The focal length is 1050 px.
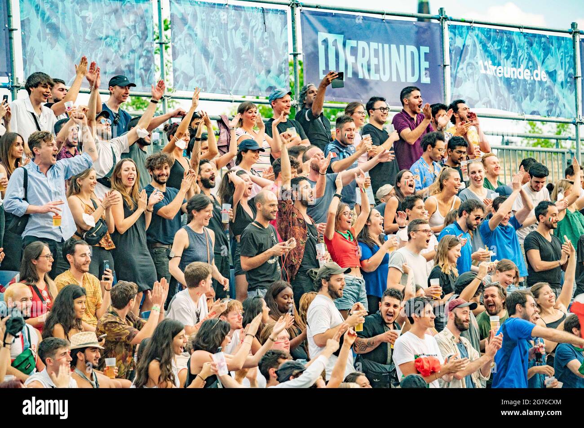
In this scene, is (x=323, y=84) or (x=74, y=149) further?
(x=323, y=84)

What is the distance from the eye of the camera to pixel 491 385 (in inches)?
391

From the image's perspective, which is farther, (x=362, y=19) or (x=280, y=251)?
(x=362, y=19)

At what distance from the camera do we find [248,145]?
432 inches

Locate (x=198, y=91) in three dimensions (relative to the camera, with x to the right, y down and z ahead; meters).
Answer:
(-1.02, -1.34, 11.48)

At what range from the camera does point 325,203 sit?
11.0 metres

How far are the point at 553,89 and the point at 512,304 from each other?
18.6 feet

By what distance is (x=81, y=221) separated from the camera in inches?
370

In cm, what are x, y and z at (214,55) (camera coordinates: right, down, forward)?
(-87, -179, 1188)

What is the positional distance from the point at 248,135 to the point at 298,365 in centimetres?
379

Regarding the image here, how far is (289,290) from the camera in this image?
378 inches

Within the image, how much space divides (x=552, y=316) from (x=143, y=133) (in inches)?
180

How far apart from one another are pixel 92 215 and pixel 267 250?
1685 mm

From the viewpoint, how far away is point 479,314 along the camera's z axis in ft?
34.8

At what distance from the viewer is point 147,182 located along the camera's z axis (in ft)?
35.4

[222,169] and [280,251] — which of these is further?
[222,169]

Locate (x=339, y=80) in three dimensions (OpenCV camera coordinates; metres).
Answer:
(0.57, -1.60, 12.54)

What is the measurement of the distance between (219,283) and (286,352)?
5.72ft

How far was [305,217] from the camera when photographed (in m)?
10.5

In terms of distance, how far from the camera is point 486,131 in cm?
1413

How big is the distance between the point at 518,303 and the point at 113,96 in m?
4.59
